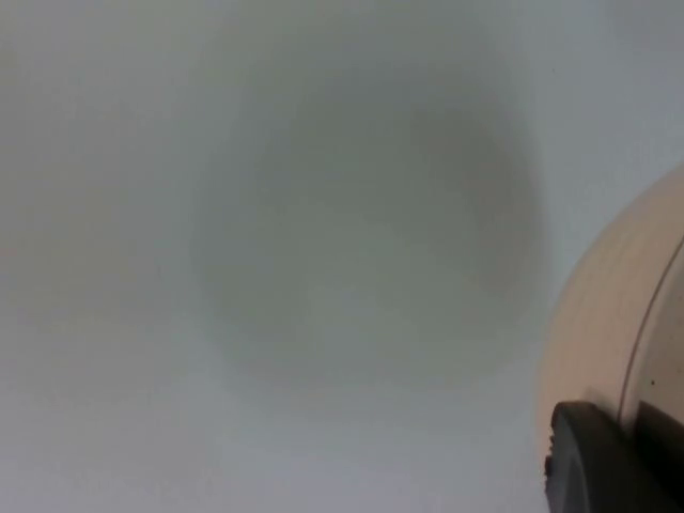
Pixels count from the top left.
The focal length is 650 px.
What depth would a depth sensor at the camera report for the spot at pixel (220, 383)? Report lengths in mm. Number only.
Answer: 235
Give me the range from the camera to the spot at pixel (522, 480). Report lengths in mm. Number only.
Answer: 280
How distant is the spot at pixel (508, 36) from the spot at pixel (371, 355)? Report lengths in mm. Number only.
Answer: 141
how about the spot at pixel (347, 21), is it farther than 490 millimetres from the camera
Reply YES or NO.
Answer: NO
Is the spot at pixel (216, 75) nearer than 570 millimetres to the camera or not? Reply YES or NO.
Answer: YES
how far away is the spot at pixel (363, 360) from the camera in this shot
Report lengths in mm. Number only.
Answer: 253
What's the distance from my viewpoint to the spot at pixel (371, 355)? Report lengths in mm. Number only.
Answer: 254
